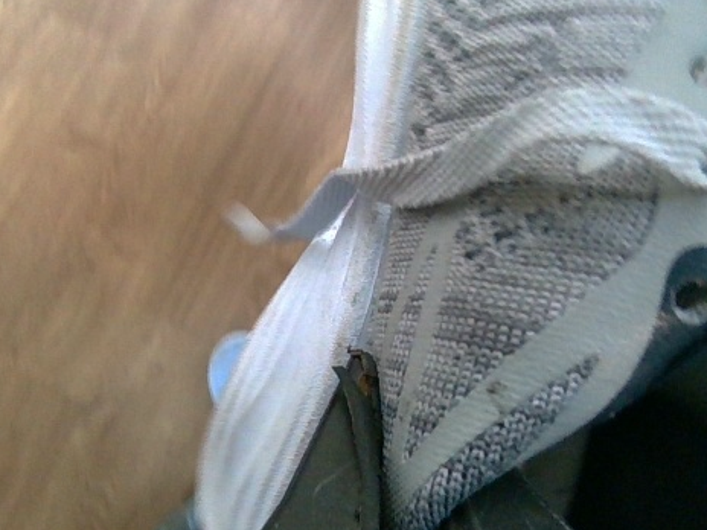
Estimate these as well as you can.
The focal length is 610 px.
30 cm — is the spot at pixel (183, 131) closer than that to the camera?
no
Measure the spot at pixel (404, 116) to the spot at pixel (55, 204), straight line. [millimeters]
approx. 683 mm
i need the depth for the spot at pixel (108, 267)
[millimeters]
approx. 673 mm
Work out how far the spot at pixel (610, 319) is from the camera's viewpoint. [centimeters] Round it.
approx. 7 cm
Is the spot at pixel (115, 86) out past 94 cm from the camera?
no
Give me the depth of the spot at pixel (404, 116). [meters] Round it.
approx. 0.10 m
